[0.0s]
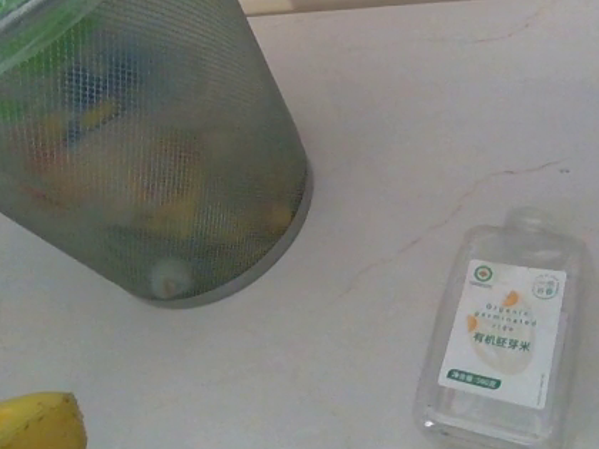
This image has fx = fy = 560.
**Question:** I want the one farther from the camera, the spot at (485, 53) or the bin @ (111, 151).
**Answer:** The spot at (485, 53).

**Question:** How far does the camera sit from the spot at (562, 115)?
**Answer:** About 0.454 m.

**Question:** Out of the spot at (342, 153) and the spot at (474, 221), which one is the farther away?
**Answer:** The spot at (342, 153).

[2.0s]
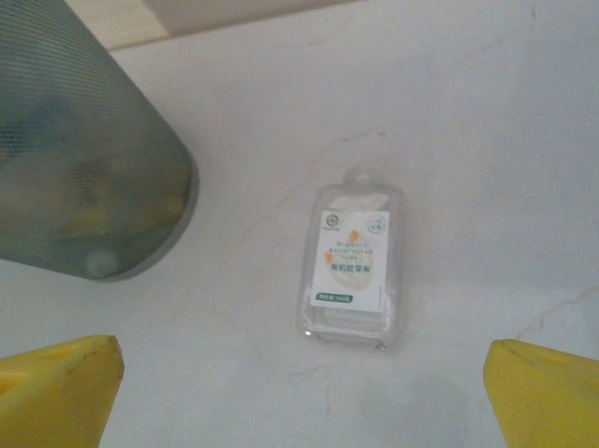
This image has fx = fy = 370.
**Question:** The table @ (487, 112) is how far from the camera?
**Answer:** About 0.379 m.

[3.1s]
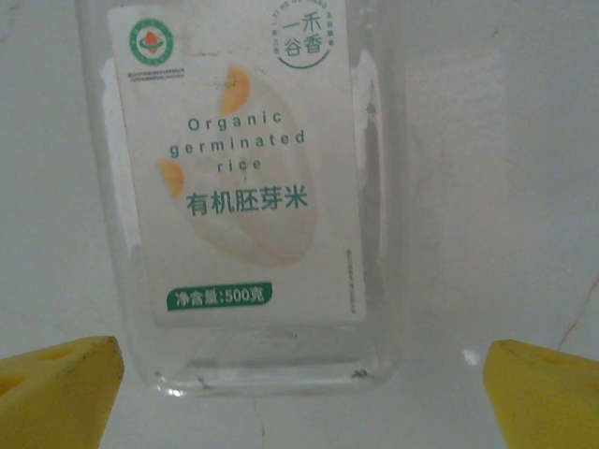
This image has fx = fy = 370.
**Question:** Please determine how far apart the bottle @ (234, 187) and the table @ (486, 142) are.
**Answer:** About 0.099 m.

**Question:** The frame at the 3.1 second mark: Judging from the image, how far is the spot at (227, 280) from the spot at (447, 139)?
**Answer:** About 0.097 m.

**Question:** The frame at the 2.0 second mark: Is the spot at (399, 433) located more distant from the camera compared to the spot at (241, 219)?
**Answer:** No.

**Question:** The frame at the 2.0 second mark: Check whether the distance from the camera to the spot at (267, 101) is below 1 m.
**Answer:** Yes.

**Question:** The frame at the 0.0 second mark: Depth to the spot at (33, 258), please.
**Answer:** About 0.609 m.

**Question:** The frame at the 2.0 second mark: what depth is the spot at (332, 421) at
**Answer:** About 0.310 m.

